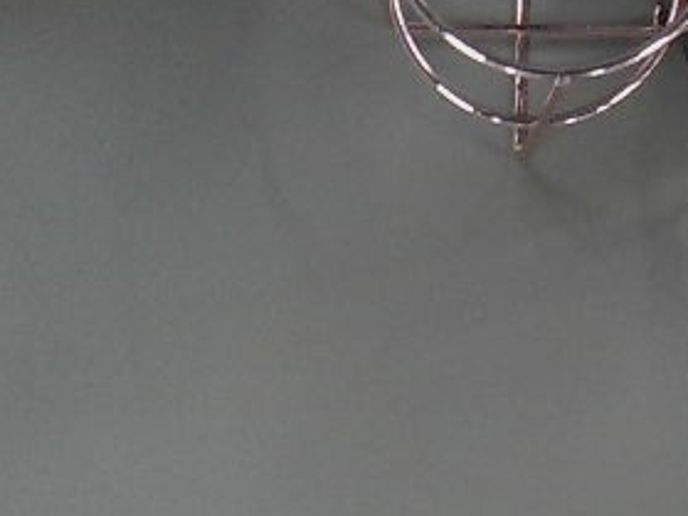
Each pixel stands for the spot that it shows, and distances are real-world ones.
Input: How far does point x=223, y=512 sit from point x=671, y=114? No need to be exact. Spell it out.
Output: Twenty centimetres
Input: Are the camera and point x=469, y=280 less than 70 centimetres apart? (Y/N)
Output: Y
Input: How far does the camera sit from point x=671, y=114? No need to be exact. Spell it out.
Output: Thirty-eight centimetres
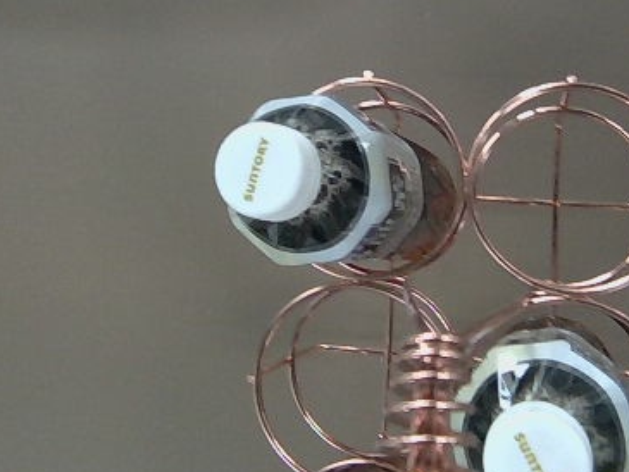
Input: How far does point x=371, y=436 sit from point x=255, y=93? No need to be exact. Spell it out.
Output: Twenty-six centimetres
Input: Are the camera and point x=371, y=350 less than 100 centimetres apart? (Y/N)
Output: Y
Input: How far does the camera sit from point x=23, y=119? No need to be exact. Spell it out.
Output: Sixty-two centimetres
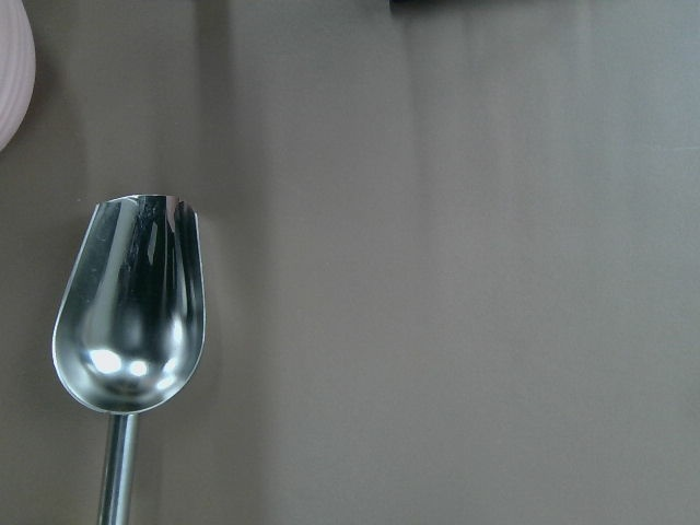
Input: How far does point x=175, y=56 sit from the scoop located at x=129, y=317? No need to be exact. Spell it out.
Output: Nineteen centimetres
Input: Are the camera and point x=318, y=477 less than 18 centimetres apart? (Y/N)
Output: N
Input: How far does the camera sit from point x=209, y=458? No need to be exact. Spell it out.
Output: Thirty-six centimetres
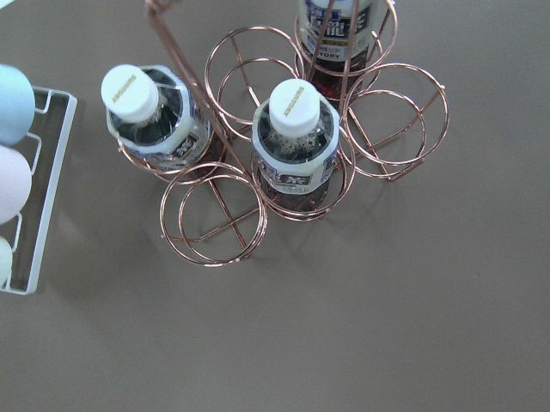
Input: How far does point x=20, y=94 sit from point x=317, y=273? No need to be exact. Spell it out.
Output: Thirty-four centimetres
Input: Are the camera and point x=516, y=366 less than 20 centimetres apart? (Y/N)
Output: N
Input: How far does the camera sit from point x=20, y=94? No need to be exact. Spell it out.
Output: Thirty-seven centimetres
